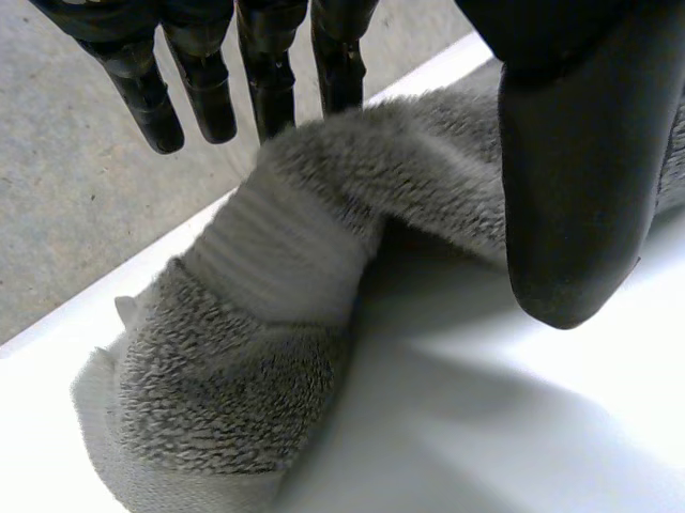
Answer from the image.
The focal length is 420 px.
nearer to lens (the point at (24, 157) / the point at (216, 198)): the point at (24, 157)
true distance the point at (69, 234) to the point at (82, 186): 7.0 cm
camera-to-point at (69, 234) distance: 58.5 cm
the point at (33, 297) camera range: 57.4 cm
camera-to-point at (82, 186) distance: 58.6 cm
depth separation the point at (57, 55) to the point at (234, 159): 14.7 cm
